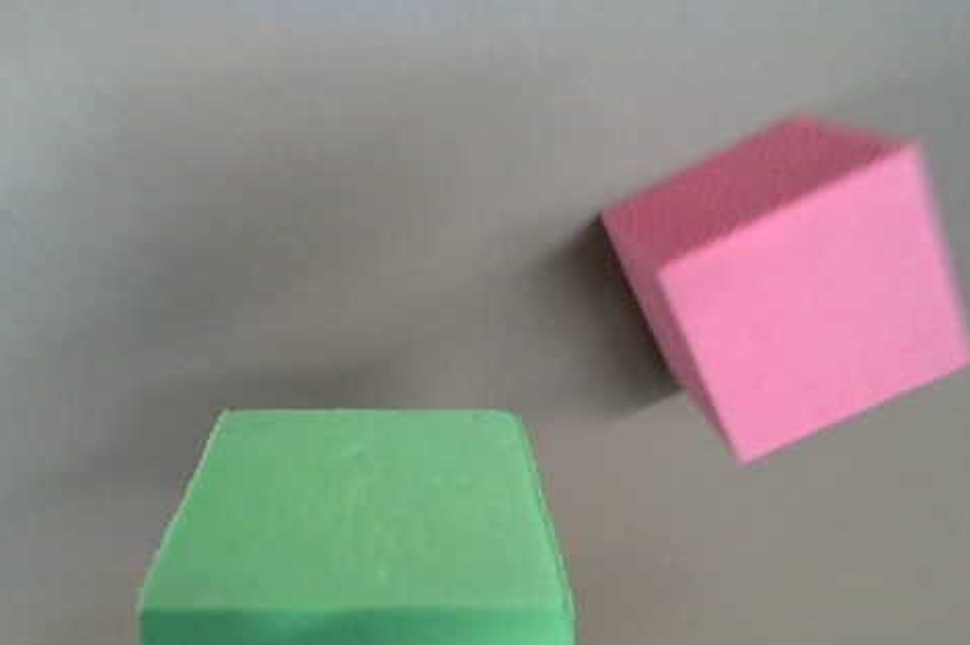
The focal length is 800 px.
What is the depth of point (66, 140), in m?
0.22
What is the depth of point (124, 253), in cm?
23.6
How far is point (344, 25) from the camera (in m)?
0.21
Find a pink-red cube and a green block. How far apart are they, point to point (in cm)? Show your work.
Pink-red cube: at (790, 272), depth ~ 17.9 cm
Green block: at (356, 615), depth ~ 10.1 cm
Offset across the image ~ 10.6 cm
Depth offset = 17.9 - 10.1 = 7.8 cm
Distance = sqrt(offset across the image**2 + depth offset**2) = sqrt(10.6**2 + 7.8**2) = 13.2 cm
